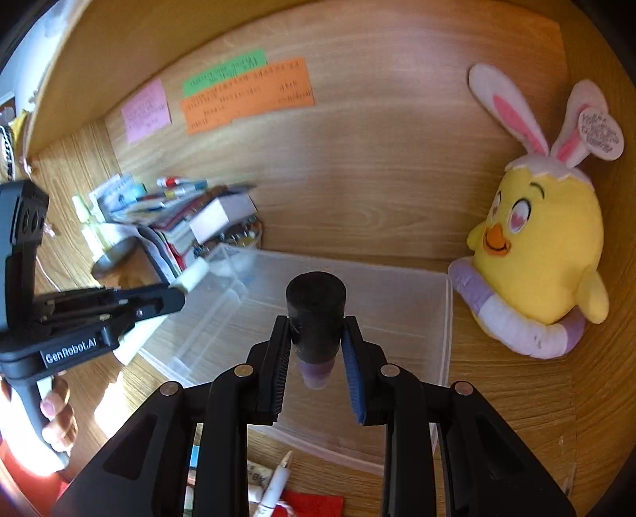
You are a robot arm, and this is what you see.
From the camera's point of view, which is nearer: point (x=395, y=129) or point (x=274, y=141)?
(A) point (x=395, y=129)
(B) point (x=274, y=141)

(A) point (x=395, y=129)

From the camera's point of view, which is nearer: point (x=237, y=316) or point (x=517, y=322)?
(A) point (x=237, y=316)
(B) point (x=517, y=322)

(B) point (x=517, y=322)

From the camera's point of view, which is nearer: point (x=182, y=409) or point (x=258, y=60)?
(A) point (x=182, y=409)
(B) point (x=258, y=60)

(A) point (x=182, y=409)

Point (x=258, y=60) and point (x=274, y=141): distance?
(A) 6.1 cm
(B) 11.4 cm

(B) 11.4 cm

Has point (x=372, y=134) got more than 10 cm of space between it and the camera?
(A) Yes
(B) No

(A) Yes

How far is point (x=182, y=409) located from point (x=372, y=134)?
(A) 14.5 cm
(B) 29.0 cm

(B) 29.0 cm

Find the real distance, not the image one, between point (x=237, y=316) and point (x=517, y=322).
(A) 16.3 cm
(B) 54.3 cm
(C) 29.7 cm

(C) 29.7 cm

